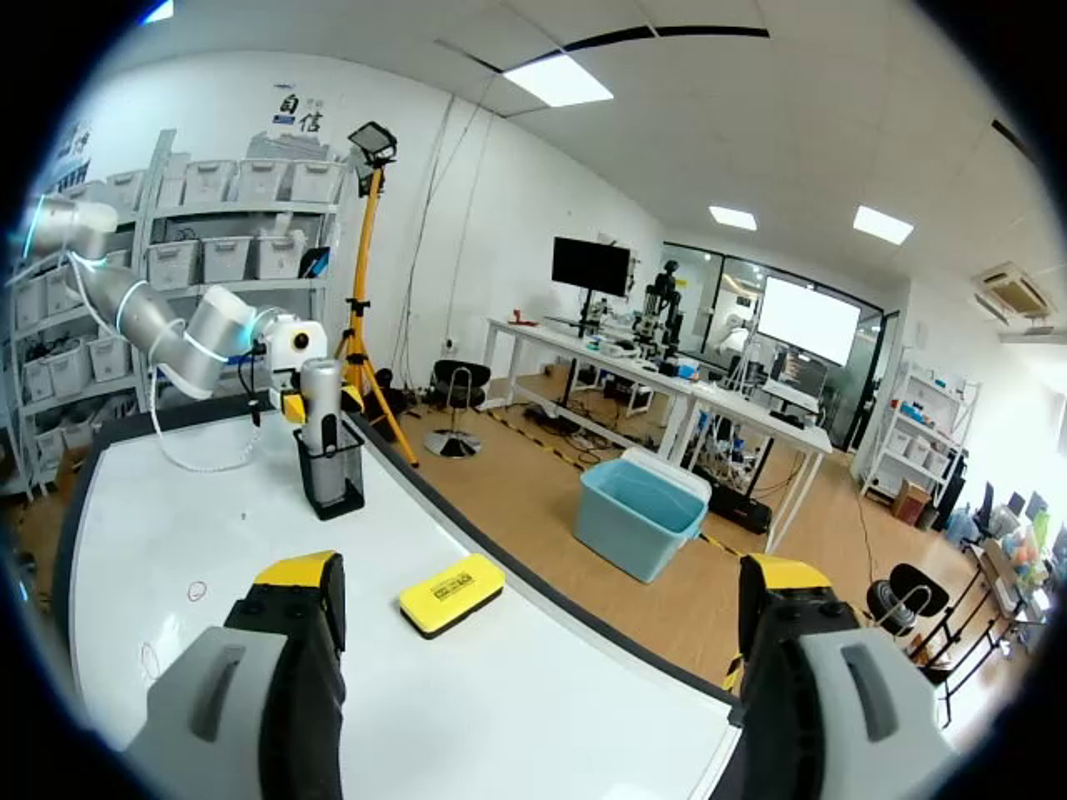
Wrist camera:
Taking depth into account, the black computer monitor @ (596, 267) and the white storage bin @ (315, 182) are 1913 mm apart.
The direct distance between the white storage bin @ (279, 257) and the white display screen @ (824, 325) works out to 2930 mm.
